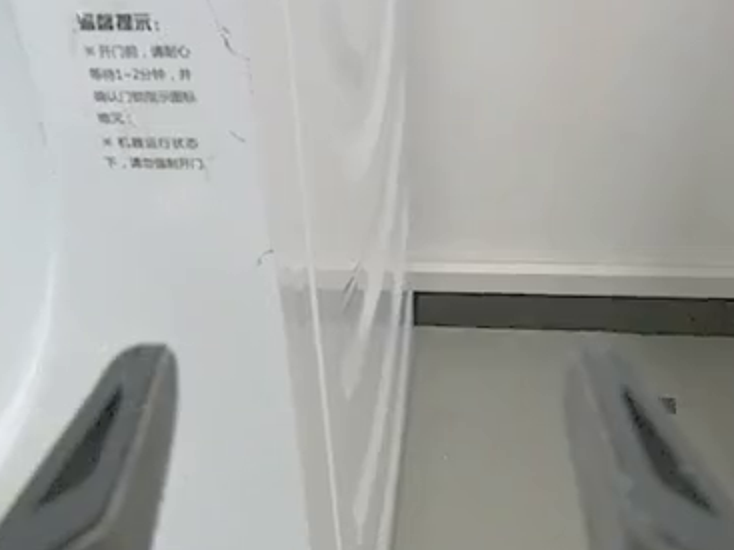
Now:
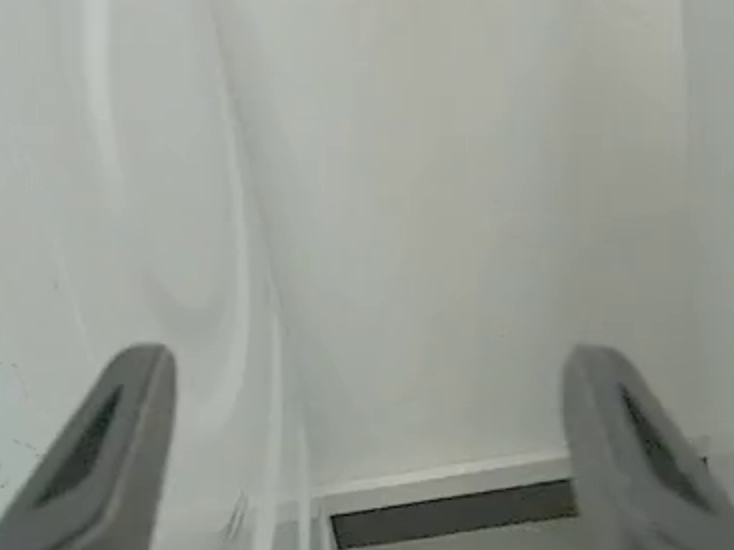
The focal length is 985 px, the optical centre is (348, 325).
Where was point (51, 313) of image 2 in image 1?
[272, 16]
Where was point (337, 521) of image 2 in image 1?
[419, 298]
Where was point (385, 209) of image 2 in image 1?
out of view
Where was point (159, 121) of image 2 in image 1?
out of view
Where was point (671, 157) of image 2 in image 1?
out of view
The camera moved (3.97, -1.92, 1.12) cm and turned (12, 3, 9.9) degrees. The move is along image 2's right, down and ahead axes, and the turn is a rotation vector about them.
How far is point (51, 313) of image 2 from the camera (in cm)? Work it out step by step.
In image 1: (272, 16)
Lens distortion: small
With the camera's turn undone = (272, 16) rotated by (-12, -3, -9.9) degrees = (191, 251)
Shift in x = 191 - 51 = 140 px
Pixels from centre = 191 - 348 = -157 px
Depth = (focal length · move right - pixels from centre · move ahead) / shift = (985 · 3.97 - (-157) · 1.12) / 140 = (3910.45 - (-175.84)) / 140 = 4086.29 / 140 = 29.2 cm
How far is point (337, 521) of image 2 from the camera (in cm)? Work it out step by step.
In image 1: (419, 298)
Lens distortion: small
With the camera's turn undone = (419, 298) rotated by (-12, -3, -9.9) degrees = (380, 498)
Shift in x = 380 - 337 = 43 px
Pixels from centre = 380 - 348 = 32 px
Depth = (focal length · move right - pixels from centre · move ahead) / shift = (985 · 3.97 - 32 · 1.12) / 43 = (3910.45 - 35.84) / 43 = 3874.61 / 43 = 90.1 cm
